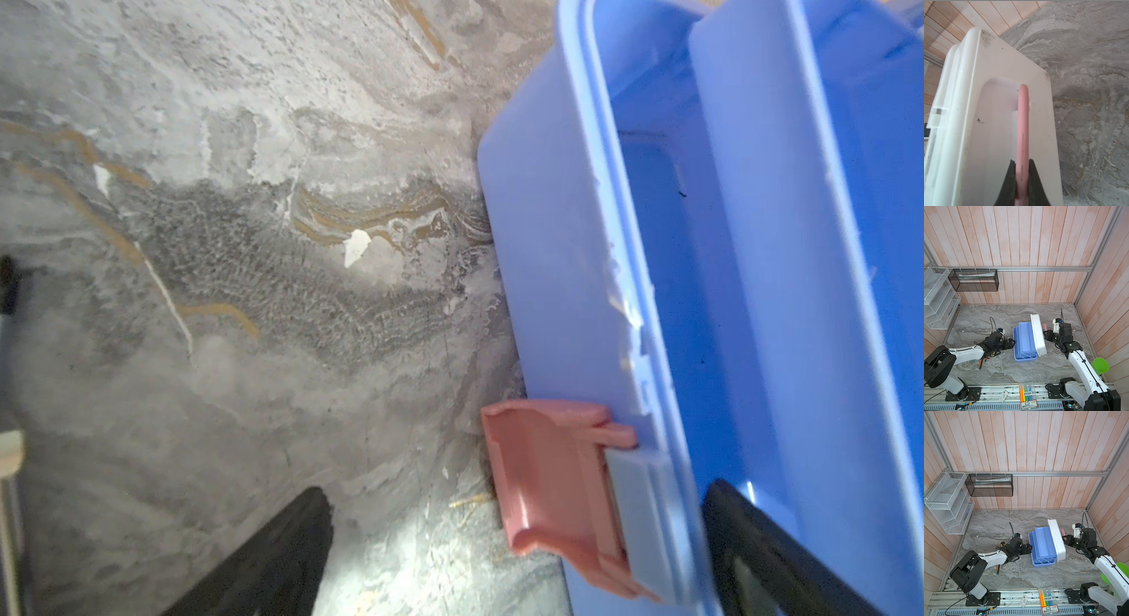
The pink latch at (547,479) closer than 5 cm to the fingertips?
yes
